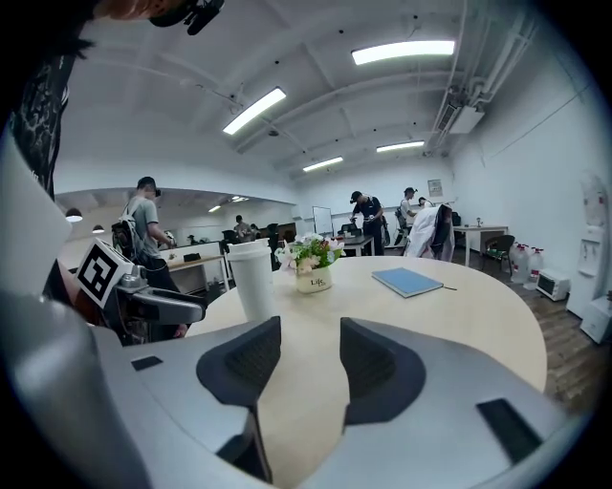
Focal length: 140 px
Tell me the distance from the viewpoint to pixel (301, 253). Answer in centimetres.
44.8 cm

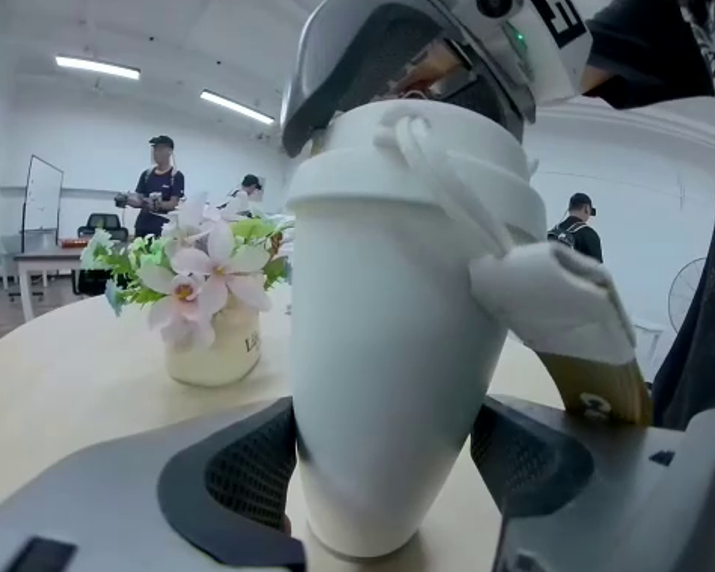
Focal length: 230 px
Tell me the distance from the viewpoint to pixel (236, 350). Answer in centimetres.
23.2 cm

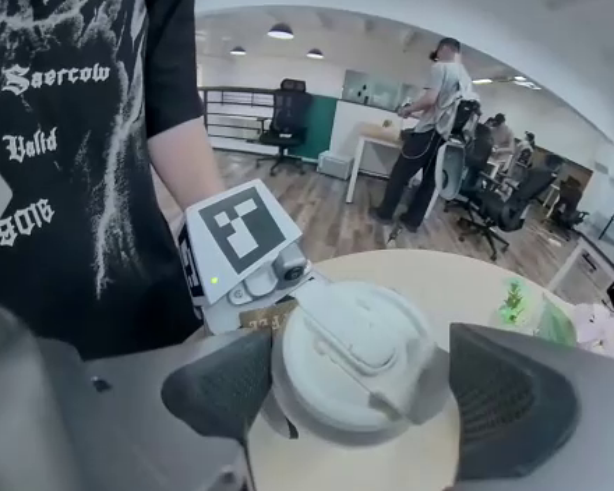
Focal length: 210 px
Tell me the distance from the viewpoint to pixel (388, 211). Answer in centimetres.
191.6 cm

